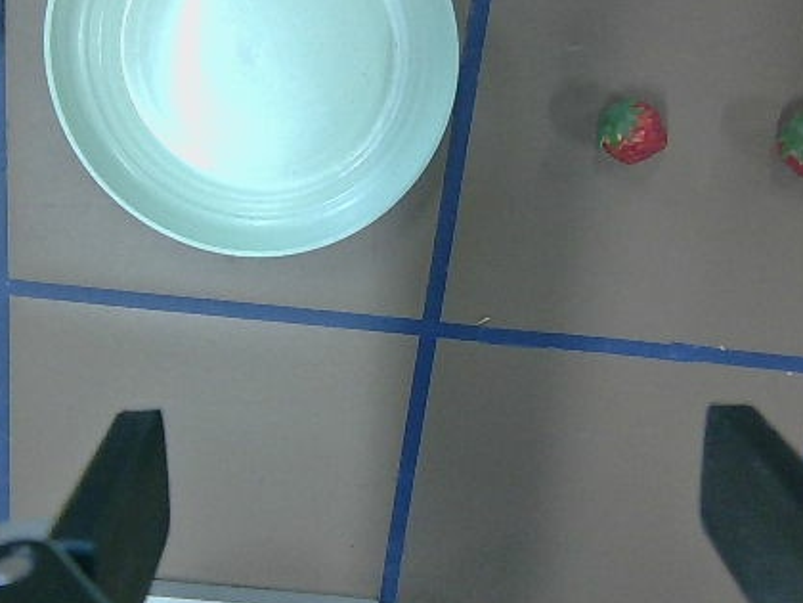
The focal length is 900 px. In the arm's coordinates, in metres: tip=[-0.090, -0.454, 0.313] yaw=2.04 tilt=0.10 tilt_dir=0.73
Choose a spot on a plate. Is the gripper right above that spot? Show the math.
Plate: at (253, 46)
Going straight down, the gripper lands at: (388, 104)
Error right in the image ≈ -0.066 m
Error up in the image ≈ 0.029 m
Image right, in the arm's axes = (cos(yaw), sin(yaw)) = (cos(2.04), sin(2.04)) = (-0.452, 0.892)
Image up, in the arm's axes = (-sin(yaw), cos(yaw)) = (-0.892, -0.452)
Move = error right · image right + error up · image up = -0.066 · (-0.452, 0.892) + 0.029 · (-0.892, -0.452) = (0.004, -0.072) m
Target = tip + move = (-0.090, -0.454) + (0.004, -0.072) = (-0.086, -0.526) m
Length of the move = √(0.004² + (-0.072)²) = 0.072 m
Lined up (within 0.02 m)? 0.072 ≥ 0.02, so no
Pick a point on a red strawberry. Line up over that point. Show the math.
Red strawberry: at (631, 129)
Going straight down, the gripper lands at: (388, 104)
Error right in the image ≈ 0.118 m
Error up in the image ≈ -0.012 m
Image right, in the arm's axes = (cos(yaw), sin(yaw)) = (cos(2.04), sin(2.04)) = (-0.452, 0.892)
Image up, in the arm's axes = (-sin(yaw), cos(yaw)) = (-0.892, -0.452)
Move = error right · image right + error up · image up = 0.118 · (-0.452, 0.892) + (-0.012) · (-0.892, -0.452) = (-0.043, 0.111) m
Target = tip + move = (-0.090, -0.454) + (-0.043, 0.111) = (-0.133, -0.343) m
Length of the move = √((-0.043)² + 0.111²) = 0.119 m
Lined up to begin with (within 0.02 m)? 0.119 ≥ 0.02, so no
